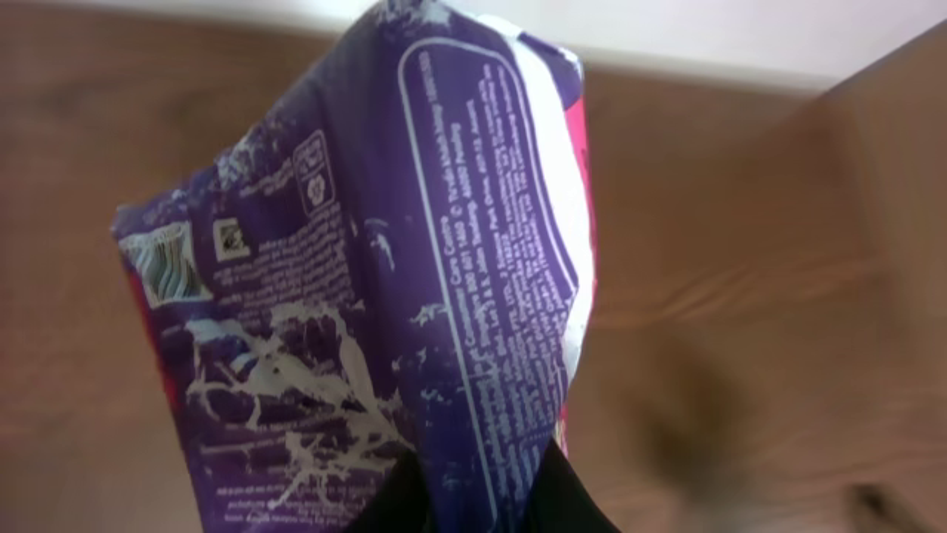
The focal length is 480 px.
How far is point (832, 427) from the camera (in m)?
0.61
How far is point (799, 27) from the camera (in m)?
0.64
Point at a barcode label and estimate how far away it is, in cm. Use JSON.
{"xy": [159, 252], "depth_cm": 12.8}
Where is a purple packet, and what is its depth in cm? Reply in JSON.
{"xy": [438, 273], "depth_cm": 6.2}
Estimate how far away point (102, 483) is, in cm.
33.0
